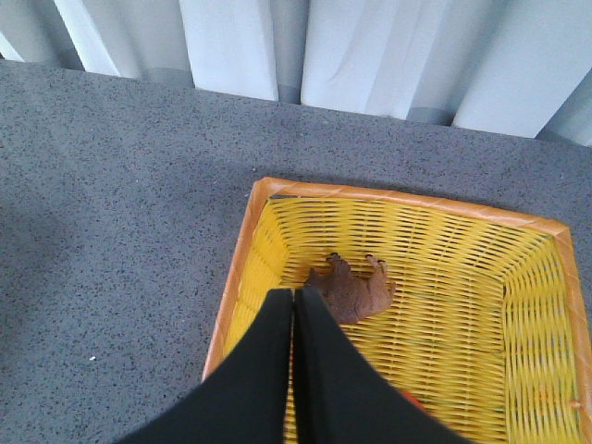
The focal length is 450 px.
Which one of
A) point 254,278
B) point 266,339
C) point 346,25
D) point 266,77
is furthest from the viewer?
point 266,77

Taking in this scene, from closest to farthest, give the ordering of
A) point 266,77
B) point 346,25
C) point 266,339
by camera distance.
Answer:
point 266,339 < point 346,25 < point 266,77

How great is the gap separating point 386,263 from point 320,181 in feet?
0.382

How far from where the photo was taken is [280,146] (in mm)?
512

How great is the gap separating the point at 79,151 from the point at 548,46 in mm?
475

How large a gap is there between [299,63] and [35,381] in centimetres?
39.9

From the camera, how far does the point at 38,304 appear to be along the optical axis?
41.8 centimetres

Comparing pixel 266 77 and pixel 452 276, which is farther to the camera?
pixel 266 77

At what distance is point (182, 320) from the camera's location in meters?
0.417

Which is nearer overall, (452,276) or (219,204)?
(452,276)

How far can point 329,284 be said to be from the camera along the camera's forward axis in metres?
0.400

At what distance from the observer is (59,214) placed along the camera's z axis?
46.1cm

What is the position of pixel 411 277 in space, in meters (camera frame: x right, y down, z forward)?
(0.112, 0.063, 0.434)

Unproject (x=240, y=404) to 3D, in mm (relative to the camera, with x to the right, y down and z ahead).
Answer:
(-7, 27, 65)

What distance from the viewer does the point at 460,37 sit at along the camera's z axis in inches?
18.14

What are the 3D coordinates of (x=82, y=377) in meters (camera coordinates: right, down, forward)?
(-0.179, 0.142, 0.391)

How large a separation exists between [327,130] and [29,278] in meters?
0.340

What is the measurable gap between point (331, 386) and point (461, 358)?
1.227 feet

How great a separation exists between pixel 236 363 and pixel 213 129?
0.464 m

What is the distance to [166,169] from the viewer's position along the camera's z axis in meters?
0.491

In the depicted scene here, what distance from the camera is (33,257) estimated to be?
438 millimetres

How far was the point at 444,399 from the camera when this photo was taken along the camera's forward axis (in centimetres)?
38.6

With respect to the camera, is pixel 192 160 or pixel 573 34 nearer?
pixel 573 34
